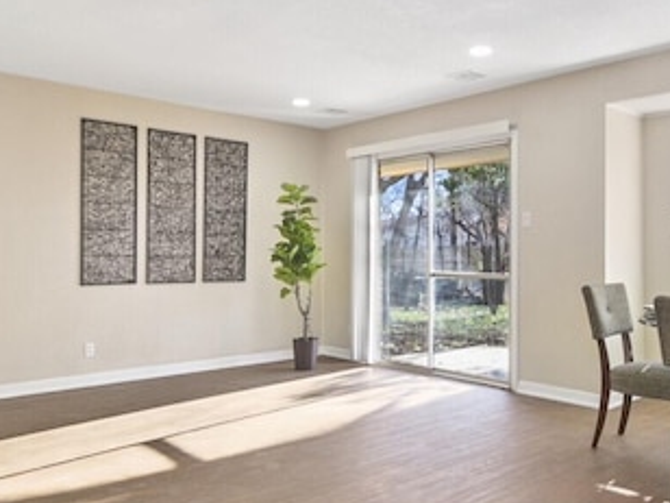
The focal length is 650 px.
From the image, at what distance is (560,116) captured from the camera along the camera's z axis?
506cm

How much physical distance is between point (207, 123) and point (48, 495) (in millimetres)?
4147

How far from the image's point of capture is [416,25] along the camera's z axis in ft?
13.1

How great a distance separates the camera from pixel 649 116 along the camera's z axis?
16.7ft

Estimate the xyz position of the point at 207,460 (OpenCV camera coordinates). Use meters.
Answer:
(-0.70, 1.18, 3.74)

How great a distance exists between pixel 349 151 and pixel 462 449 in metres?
4.08

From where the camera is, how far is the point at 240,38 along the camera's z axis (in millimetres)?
4379

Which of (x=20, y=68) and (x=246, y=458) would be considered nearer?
(x=246, y=458)

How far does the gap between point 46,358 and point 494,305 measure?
385cm

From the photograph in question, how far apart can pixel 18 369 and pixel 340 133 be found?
387cm

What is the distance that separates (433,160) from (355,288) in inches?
65.0

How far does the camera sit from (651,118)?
5.09 meters

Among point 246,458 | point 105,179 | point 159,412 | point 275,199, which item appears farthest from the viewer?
point 275,199

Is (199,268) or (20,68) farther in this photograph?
(199,268)

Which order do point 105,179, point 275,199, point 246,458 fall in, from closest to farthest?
1. point 246,458
2. point 105,179
3. point 275,199

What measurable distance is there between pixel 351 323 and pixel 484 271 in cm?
183

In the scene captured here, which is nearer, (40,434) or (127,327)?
(40,434)

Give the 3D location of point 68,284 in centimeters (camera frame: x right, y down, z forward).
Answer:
(-224, 28, 581)

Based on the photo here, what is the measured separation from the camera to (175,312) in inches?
253

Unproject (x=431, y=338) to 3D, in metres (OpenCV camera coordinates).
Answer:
(0.98, 0.87, 6.40)

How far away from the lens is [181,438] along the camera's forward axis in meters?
4.19

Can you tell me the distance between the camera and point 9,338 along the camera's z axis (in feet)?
18.1

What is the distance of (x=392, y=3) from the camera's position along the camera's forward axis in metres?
3.68
